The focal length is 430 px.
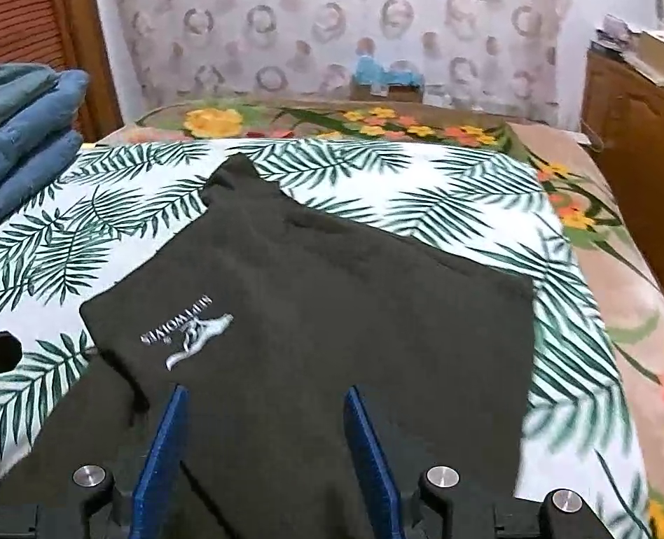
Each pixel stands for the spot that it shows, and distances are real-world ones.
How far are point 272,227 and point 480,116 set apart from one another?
4.030 ft

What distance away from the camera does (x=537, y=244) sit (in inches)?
11.31

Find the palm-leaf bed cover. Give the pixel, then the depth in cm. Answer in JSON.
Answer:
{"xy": [452, 200], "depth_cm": 33.3}

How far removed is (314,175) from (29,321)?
247mm

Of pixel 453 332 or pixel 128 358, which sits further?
pixel 453 332

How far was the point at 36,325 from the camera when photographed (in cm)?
22.2

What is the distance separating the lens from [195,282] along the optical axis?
0.735 feet

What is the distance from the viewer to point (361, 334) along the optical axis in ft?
0.70

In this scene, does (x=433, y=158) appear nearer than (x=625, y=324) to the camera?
Yes

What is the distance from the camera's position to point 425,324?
0.22 metres

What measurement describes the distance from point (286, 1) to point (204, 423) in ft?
6.42

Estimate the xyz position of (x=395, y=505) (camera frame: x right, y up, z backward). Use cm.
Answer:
(1.3, -4.3, -7.3)

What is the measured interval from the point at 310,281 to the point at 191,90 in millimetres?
2062

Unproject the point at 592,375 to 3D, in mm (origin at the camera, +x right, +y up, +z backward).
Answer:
(137, -52, -196)

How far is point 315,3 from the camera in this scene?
1.67 metres

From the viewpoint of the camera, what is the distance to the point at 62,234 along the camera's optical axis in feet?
1.01

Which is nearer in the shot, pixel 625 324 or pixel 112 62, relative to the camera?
pixel 625 324

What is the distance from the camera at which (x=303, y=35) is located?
176.1 cm
